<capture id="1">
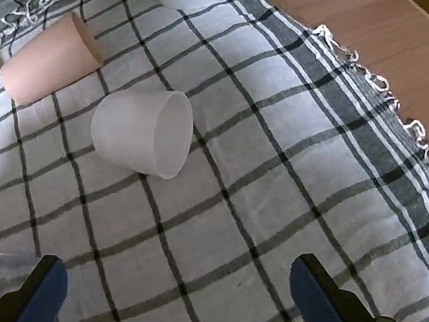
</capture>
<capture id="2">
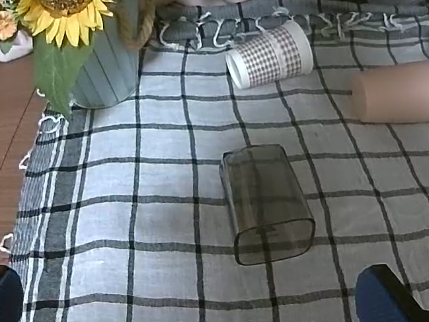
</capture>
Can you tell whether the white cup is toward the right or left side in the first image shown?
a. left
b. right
a.
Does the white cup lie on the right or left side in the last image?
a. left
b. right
b.
